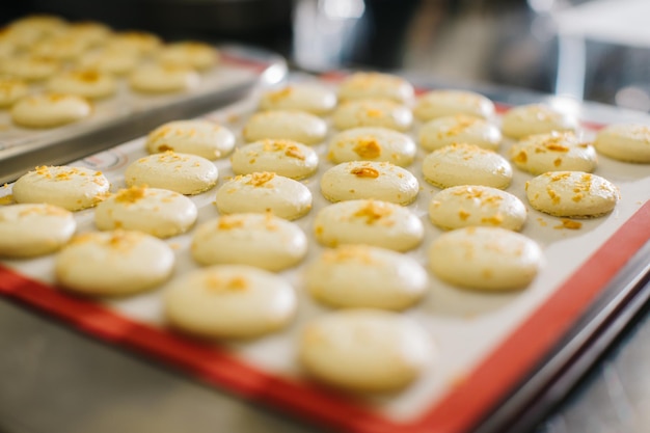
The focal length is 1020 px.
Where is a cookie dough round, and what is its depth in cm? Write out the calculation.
Position in the image: (364, 350)
Edge pixels: (298, 348), (432, 353)
Apparent size = √((432 − 298)² + (353 − 348)²) = 134 px
True size ≈ 4.3 cm
Distance from the camera = focal length × true size / apparent size = 1020 × 4.3 / 134 = 32.7 cm
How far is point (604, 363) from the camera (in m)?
0.375
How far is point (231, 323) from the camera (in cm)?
34.1
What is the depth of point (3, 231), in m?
0.394
